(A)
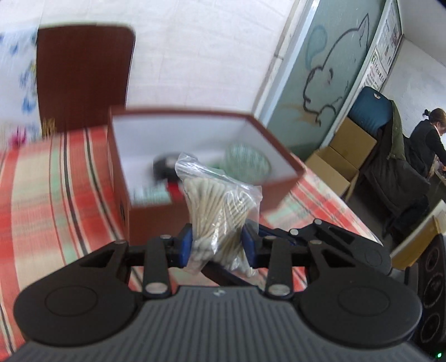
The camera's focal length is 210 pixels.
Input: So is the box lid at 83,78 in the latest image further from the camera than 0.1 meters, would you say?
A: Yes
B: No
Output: A
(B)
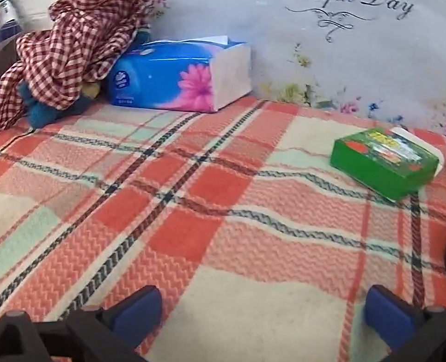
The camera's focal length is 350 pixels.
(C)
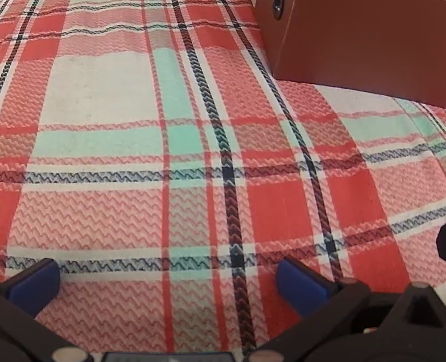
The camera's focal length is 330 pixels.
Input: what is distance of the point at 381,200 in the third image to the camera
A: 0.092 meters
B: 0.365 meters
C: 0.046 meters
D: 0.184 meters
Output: D
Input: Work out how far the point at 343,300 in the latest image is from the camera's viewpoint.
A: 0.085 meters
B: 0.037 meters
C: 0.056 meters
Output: A
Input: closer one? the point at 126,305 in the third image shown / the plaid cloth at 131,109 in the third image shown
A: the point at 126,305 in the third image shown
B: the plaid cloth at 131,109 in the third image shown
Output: A
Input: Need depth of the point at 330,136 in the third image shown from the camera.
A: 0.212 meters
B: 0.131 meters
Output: A
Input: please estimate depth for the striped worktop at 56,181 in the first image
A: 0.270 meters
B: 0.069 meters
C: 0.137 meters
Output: A
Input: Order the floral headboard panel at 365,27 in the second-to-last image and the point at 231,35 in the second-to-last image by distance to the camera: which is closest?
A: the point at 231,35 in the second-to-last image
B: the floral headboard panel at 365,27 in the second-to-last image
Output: B
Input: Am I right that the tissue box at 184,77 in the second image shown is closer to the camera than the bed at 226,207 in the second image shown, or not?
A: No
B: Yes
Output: A
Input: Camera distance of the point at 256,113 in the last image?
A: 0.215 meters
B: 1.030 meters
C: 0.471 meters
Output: A
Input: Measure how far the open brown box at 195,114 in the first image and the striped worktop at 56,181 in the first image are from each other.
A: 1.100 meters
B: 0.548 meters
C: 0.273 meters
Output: C
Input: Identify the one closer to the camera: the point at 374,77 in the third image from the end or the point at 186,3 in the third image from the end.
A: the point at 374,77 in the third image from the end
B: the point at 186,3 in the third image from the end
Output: B
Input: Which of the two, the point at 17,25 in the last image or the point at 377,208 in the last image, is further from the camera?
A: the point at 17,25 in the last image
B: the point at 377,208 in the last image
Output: A
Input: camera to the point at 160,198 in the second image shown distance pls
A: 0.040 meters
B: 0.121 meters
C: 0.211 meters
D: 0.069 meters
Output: C
